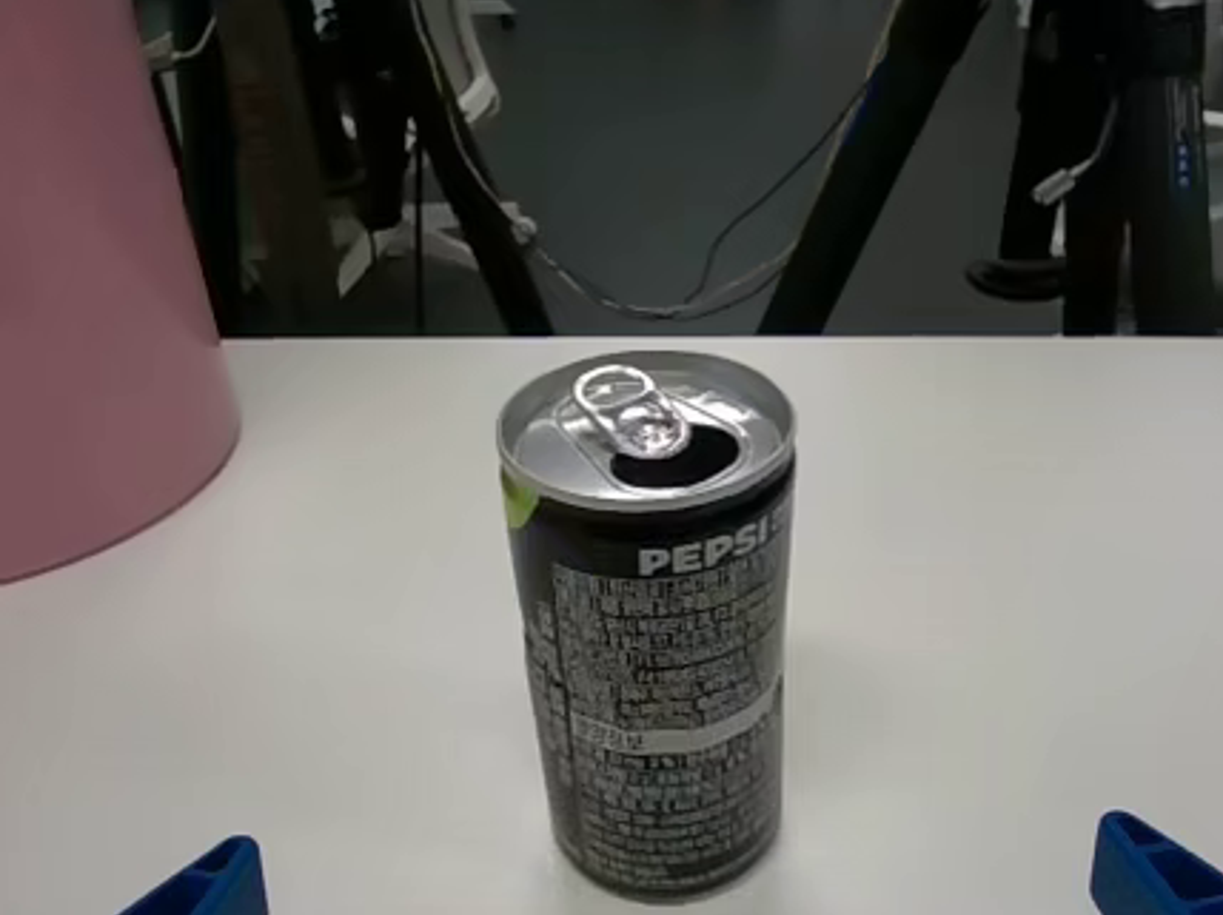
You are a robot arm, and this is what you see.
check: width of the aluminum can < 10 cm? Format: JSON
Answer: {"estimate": true}
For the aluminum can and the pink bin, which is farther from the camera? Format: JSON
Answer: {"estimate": "pink bin"}
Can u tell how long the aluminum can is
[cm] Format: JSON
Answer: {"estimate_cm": 11.4}
